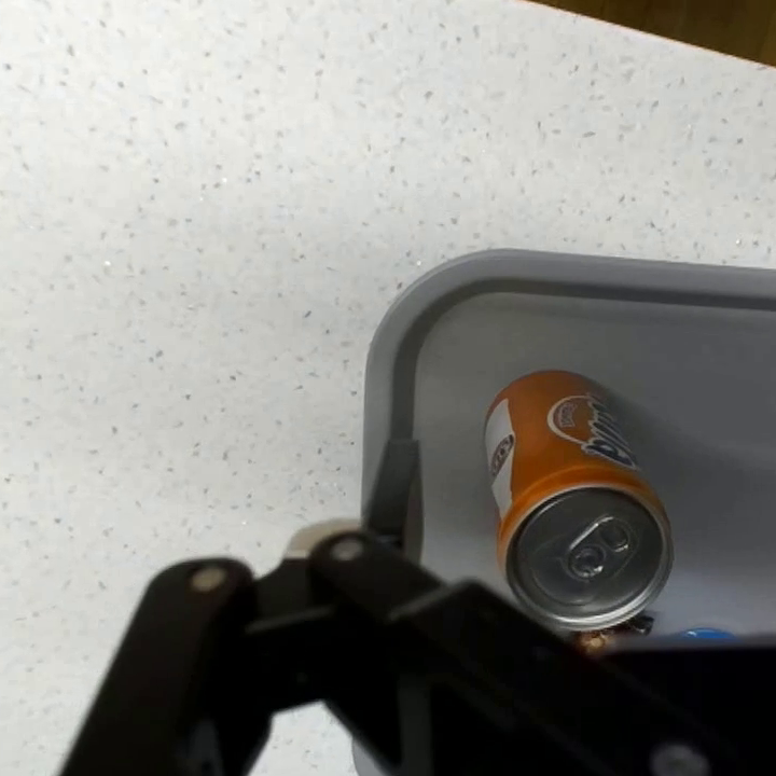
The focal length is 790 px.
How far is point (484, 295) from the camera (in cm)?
32.6
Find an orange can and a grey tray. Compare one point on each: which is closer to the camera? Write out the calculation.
Orange can: at (570, 475), depth ≈ 24.5 cm
Grey tray: at (759, 365), depth ≈ 34.3 cm
Compare the depths: 24.5 < 34.3
Closer: orange can
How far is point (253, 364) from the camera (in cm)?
33.3
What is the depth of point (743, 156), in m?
0.31
